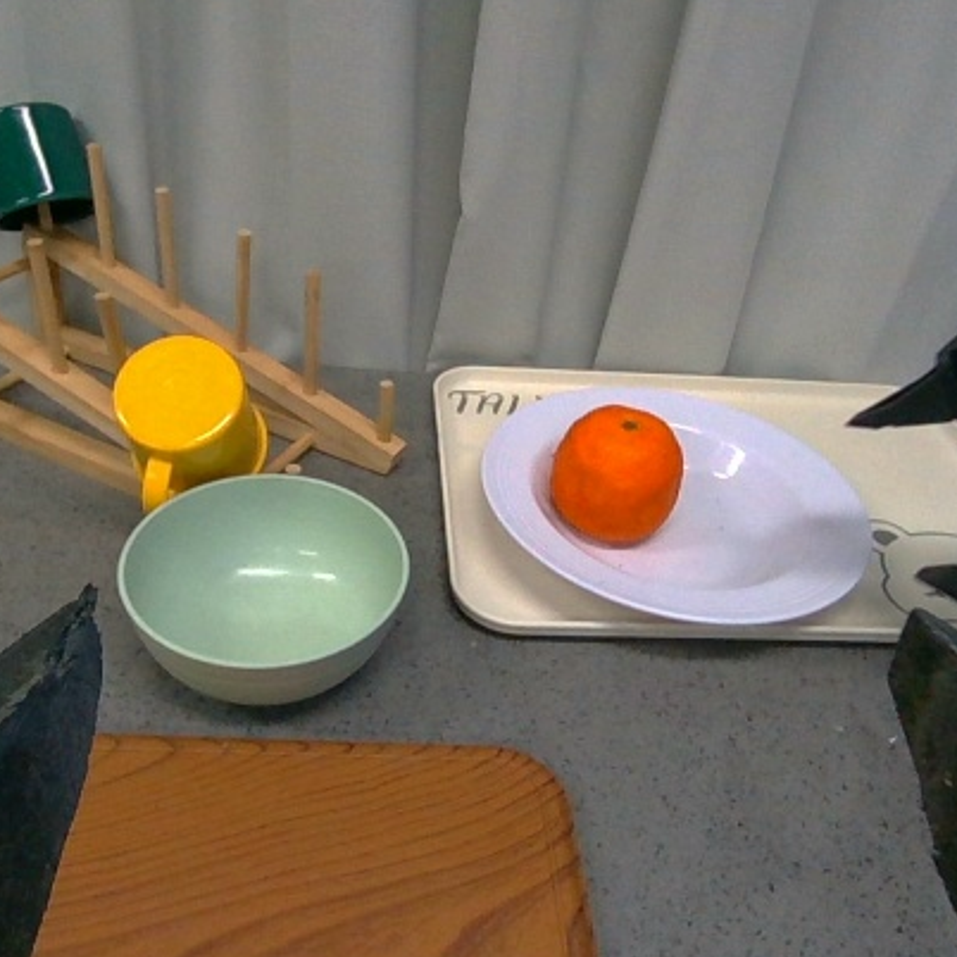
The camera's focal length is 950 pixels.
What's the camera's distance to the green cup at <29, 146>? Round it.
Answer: 62 centimeters
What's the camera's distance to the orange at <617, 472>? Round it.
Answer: 52 centimeters
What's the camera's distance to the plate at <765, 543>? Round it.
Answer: 57 centimeters
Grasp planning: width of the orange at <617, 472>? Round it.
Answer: 7 centimeters
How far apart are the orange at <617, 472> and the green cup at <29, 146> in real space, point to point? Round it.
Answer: 44 centimeters
